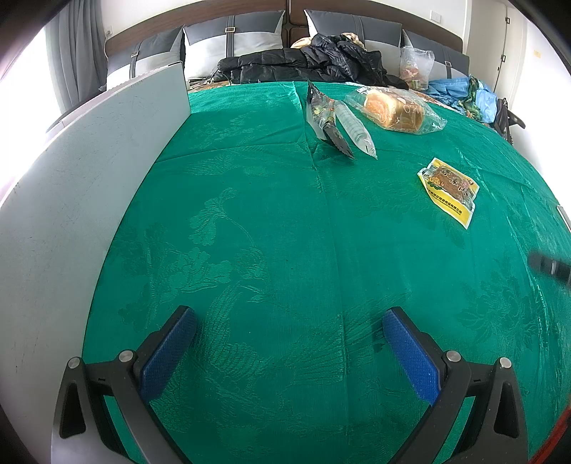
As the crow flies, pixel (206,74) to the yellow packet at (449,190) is 118.1 centimeters.
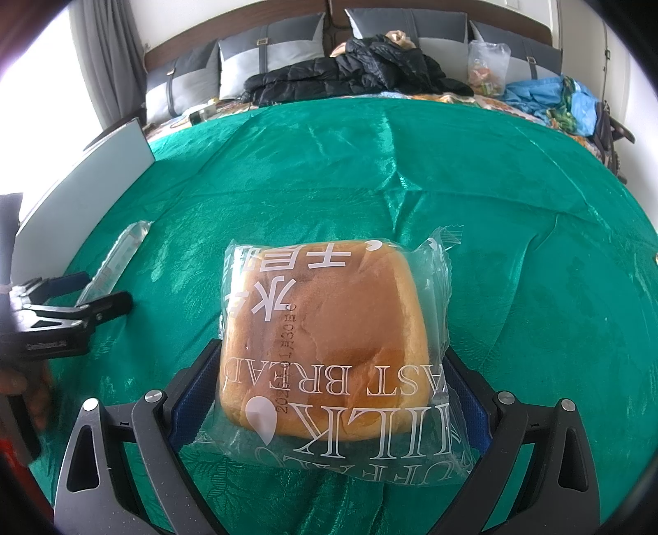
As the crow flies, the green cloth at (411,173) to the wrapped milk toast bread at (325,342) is 18.8 centimeters.
